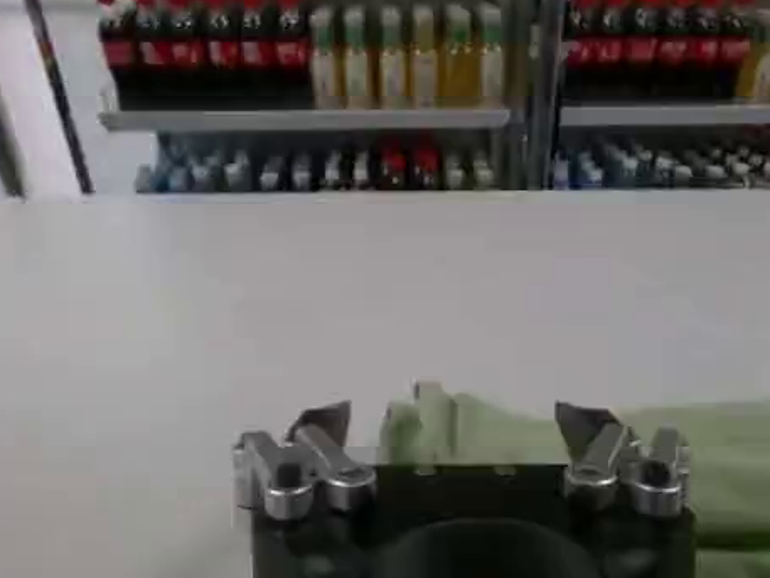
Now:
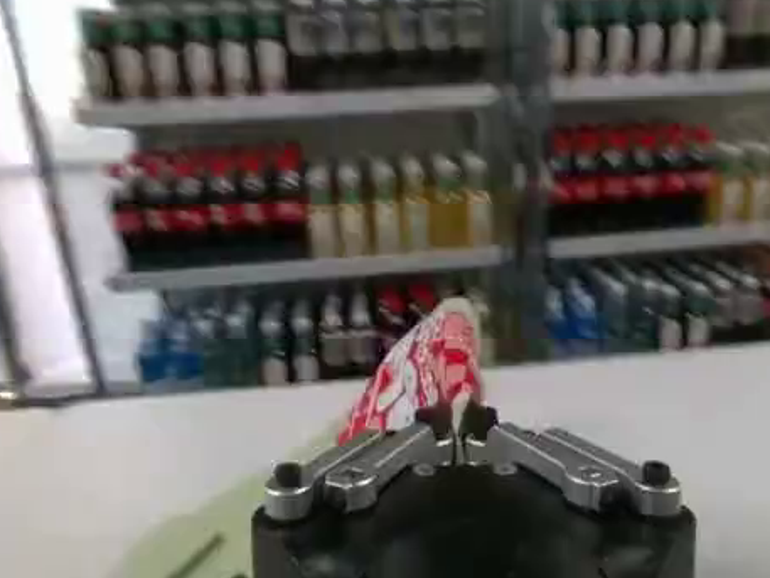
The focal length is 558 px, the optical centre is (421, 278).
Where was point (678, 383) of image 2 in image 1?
[668, 215]
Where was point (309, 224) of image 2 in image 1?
[310, 69]
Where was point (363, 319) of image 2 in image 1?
[363, 176]
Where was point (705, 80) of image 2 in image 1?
out of view
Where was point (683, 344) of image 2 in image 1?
hidden
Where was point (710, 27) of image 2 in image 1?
out of view
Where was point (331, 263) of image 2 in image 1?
[332, 115]
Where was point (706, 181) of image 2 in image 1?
[742, 50]
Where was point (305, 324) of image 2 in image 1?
[305, 177]
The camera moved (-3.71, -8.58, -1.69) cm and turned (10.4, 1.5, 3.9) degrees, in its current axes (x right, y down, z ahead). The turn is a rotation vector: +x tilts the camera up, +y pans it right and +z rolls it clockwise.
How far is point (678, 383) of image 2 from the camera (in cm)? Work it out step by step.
Same point in image 1: (668, 215)
Lens distortion: small
Corrected for the turn = (668, 215) rotated by (-10.4, -1.5, -3.9) degrees = (648, 301)
Shift in y = 301 − 383 = -82 px
Pixels from centre = 301 − 278 = 23 px
Depth = (focal length × move down − pixels from centre × move ahead) / shift = (558 × (-8.58) − 23 × (-1.69)) / (-82) = (-4787.64 − (-38.87)) / (-82) = -4748.77 / (-82) = 57.9 cm
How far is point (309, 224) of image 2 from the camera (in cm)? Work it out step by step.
Same point in image 1: (310, 69)
Lens distortion: small
Corrected for the turn = (310, 69) rotated by (-10.4, -1.5, -3.9) degrees = (290, 185)
Shift in y = 185 − 224 = -39 px
Pixels from centre = 185 − 278 = -93 px
Depth = (focal length × move down − pixels from centre × move ahead) / shift = (558 × (-8.58) − (-93) × (-1.69)) / (-39) = (-4787.64 − 157.17) / (-39) = -4944.81 / (-39) = 126.8 cm
